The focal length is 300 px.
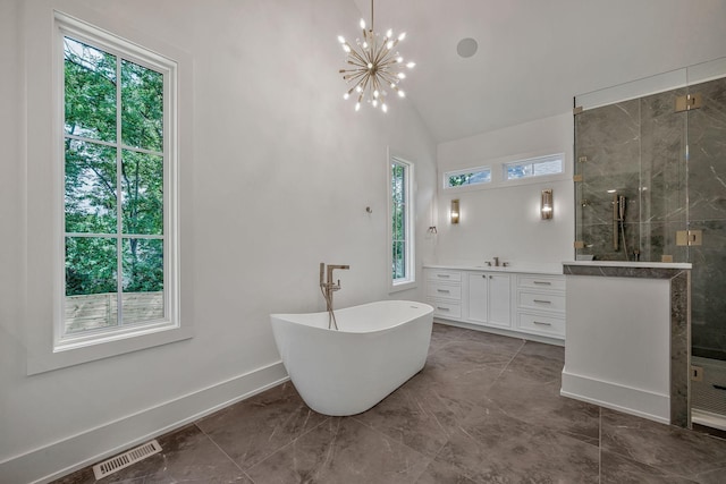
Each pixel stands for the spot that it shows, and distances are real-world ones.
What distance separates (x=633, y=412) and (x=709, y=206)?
181 cm

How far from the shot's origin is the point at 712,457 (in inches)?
66.1

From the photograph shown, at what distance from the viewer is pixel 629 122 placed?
260cm

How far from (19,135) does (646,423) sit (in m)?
4.11

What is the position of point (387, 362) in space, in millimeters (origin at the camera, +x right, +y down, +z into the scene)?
(187, 920, 2271)

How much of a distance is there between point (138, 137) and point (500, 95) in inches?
163

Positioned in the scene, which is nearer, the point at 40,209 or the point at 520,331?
the point at 40,209

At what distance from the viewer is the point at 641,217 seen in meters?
2.58

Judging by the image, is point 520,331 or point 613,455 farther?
point 520,331

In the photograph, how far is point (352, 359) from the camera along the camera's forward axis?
6.63 ft

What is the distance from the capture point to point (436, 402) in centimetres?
229

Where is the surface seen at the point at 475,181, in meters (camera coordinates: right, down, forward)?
(1.79, -0.95, 4.70)

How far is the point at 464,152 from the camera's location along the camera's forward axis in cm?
479

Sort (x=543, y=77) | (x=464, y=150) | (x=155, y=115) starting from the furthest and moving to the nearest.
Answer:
(x=464, y=150), (x=543, y=77), (x=155, y=115)

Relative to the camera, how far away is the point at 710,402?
2025 millimetres

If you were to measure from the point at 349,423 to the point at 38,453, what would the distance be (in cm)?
166

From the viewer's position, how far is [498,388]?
2525 mm

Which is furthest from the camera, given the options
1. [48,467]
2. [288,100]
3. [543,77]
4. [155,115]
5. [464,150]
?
[464,150]

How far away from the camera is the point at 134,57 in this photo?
193 centimetres

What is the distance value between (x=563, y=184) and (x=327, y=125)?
10.3 ft

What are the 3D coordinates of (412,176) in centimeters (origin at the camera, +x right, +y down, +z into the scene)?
(75, -100, 450)

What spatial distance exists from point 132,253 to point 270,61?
1.93 metres

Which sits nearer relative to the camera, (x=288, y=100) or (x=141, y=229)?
(x=141, y=229)
